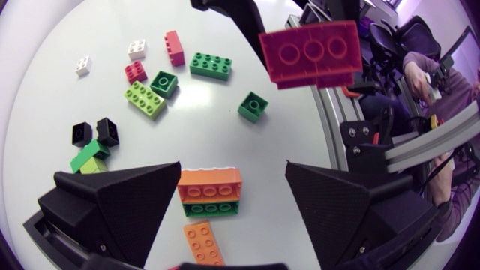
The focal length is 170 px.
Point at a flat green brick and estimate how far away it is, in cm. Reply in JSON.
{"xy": [209, 67], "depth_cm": 25.3}
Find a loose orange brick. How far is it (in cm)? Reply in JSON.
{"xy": [201, 244], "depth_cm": 15.9}
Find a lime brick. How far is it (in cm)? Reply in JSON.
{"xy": [145, 100], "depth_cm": 21.8}
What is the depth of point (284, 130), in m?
0.25
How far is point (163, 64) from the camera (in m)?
0.27
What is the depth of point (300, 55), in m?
0.09
